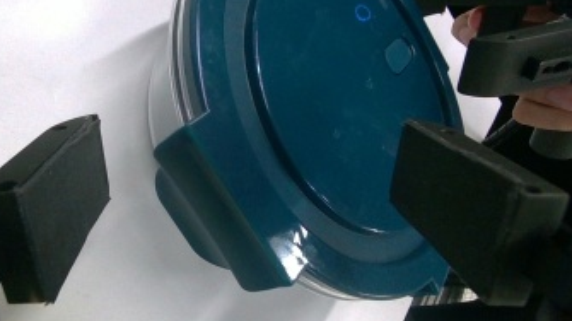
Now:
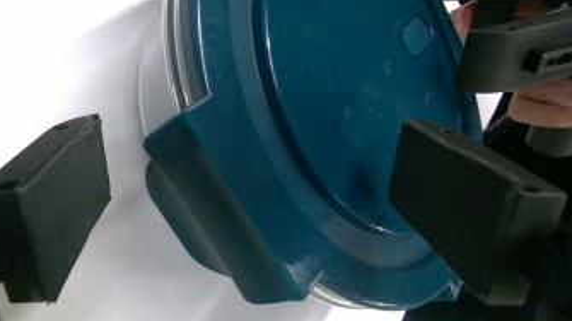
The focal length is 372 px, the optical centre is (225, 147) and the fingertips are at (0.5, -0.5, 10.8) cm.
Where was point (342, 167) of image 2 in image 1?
[328, 174]
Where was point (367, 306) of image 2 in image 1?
[354, 295]
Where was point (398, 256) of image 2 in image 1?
[382, 253]
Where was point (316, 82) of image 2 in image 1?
[303, 101]
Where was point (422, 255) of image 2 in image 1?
[406, 252]
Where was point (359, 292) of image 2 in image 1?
[343, 281]
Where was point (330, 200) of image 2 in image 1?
[317, 202]
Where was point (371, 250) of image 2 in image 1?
[356, 246]
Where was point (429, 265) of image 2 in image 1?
[413, 262]
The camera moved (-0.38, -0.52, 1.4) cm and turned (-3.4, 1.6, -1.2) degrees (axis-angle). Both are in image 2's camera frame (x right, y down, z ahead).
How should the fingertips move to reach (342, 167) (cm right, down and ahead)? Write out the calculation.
In image 1: (328, 174)
Lens distortion: small
Corrected for the turn = (328, 174) rotated by (3.4, -1.6, 1.2) degrees = (316, 154)
Parallax in x = 316 - 342 = -26 px
Pixels from centre = 316 - 225 = 91 px
Depth = (focal length * move right - pixels from centre * move ahead) / parallax = (372 * (-0.38) - 91 * 1.4) / (-26) = (-141.36 - 127.4) / (-26) = -268.76 / (-26) = 10.3 cm
Right of the camera = (x - centre x) * depth / focal length = (342 - 225) * 10.3 / 372 = 3.2 cm
Down from the camera = (y - centre y) * depth / focal length = (167 - 147) * 10.3 / 372 = 0.6 cm
Offset = (right, down, depth) - fingertips = (3.2, 0.6, 10.3) - (0.5, -0.5, 10.8) = (2.7, 1.1, -0.5) cm
Is that point where the fingertips would close? maybe
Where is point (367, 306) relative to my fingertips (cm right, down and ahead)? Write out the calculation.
In image 1: (354, 295)
Lens distortion: small
Corrected for the turn = (354, 295) rotated by (3.4, -1.6, 1.2) degrees = (337, 271)
Parallax in y = 271 - 306 = -35 px
Pixels from centre = 271 - 147 = 124 px
Depth = (focal length * move down - pixels from centre * move ahead) / parallax = (372 * (-0.52) - 124 * 1.4) / (-35) = (-193.44 - 173.6) / (-35) = -367.04 / (-35) = 10.5 cm
Right of the camera = (x - centre x) * depth / focal length = (367 - 225) * 10.5 / 372 = 4.0 cm
Down from the camera = (y - centre y) * depth / focal length = (306 - 147) * 10.5 / 372 = 4.5 cm
Offset = (right, down, depth) - fingertips = (4.0, 4.5, 10.5) - (0.5, -0.5, 10.8) = (3.5, 5.0, -0.3) cm
Is that point where the fingertips would close? no
